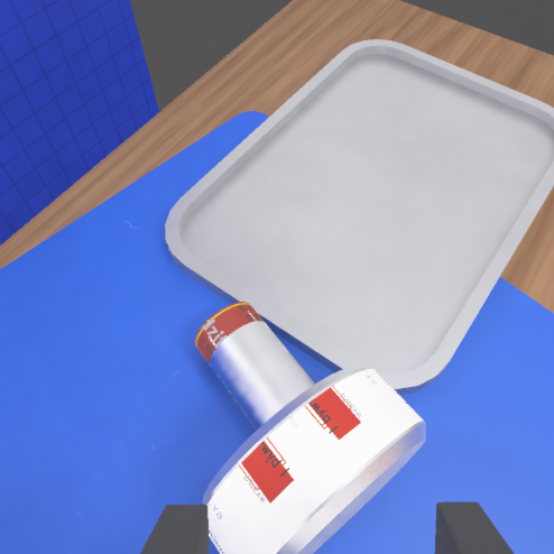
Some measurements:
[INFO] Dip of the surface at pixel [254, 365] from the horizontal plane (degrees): 11 degrees
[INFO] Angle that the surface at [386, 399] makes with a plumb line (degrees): 45 degrees
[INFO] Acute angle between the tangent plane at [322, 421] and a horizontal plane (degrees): 5 degrees
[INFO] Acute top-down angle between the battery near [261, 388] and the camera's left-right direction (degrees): 54 degrees
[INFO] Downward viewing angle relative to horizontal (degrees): 58 degrees
